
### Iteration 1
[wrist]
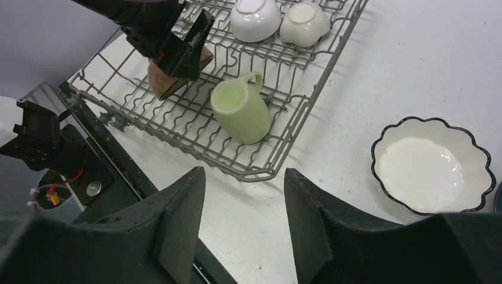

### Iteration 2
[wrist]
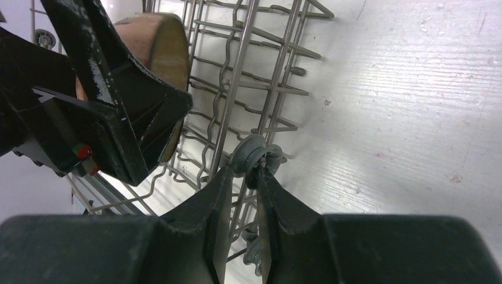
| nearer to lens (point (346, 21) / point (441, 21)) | point (441, 21) |
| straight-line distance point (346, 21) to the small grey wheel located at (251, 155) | 0.124 m |
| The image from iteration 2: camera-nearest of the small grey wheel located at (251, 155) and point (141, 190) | the small grey wheel located at (251, 155) |
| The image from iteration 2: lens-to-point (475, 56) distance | 0.140 m |
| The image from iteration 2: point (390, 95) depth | 0.169 m |
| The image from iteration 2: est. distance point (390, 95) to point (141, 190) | 0.366 m |
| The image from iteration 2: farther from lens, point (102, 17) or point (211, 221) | point (102, 17) |
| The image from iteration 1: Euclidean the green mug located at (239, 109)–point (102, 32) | 0.549 m |
